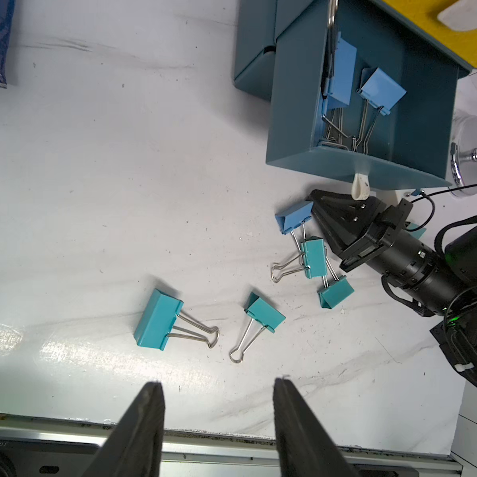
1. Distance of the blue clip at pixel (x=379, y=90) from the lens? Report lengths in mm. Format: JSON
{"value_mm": 287}
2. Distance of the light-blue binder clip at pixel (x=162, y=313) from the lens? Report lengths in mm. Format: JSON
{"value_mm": 272}
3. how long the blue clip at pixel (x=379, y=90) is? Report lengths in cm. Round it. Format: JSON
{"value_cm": 5}
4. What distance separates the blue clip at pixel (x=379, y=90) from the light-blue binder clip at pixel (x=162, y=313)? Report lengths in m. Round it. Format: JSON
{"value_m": 0.32}
